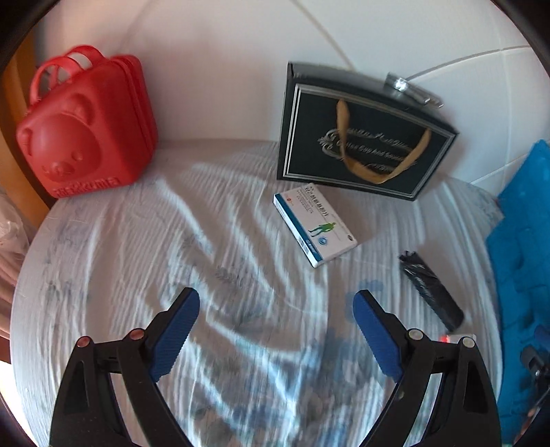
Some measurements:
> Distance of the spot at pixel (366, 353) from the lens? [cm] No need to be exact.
20 cm.
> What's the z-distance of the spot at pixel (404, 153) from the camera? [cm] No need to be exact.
26 cm.
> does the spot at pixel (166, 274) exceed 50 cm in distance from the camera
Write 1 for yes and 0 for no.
0
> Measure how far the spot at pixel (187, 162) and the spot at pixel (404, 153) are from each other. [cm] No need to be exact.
37 cm.
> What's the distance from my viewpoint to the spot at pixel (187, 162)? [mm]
358 mm.
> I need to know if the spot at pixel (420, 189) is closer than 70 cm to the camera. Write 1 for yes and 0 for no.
1
